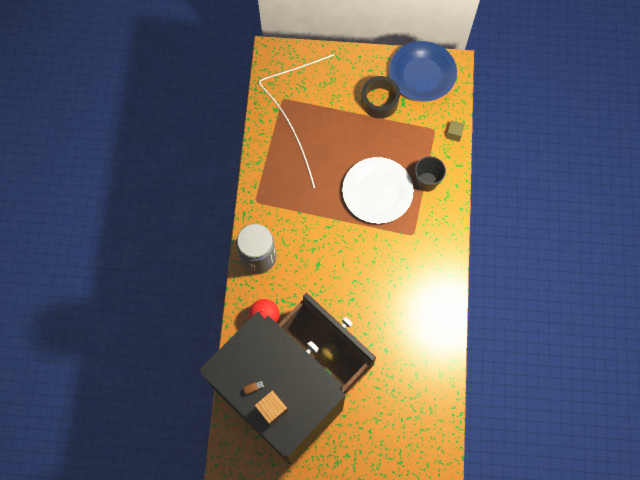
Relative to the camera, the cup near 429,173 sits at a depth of 7.1 feet.
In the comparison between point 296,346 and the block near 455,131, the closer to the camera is point 296,346.
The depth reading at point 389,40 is 8.4 feet.
